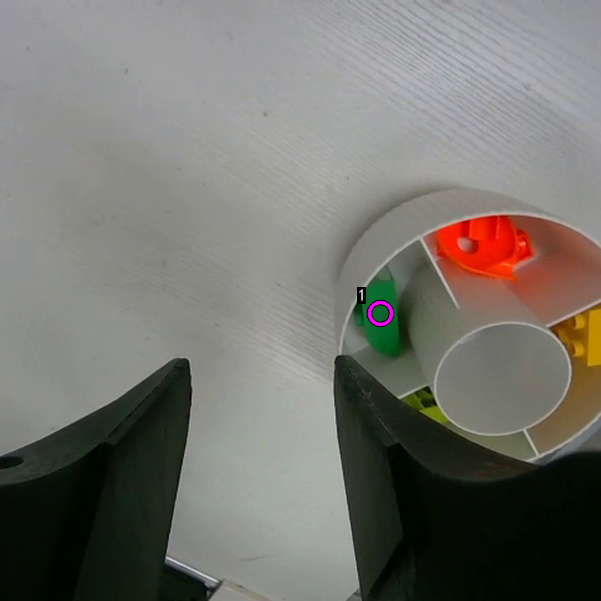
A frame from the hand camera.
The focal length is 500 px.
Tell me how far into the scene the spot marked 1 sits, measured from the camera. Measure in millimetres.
roughly 283 millimeters
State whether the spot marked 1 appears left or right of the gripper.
right
